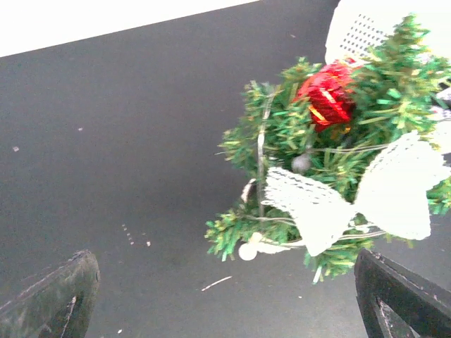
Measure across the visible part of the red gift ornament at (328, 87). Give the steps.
True size ≈ 4.1 cm
Edges: (322, 68), (340, 123)
Apparent size = √((340 − 322)² + (123 − 68)²) = 58 px
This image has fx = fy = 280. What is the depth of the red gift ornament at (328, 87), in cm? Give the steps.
Depth = focal length × true size / apparent size = 280 × 4.1 / 58 = 19.8 cm
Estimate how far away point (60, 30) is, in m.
0.47
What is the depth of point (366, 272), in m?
0.09
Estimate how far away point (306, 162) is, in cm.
22.5
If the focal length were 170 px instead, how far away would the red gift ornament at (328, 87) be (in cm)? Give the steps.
Depth = focal length × true size / apparent size = 170 × 4.1 / 58 = 12.0 cm
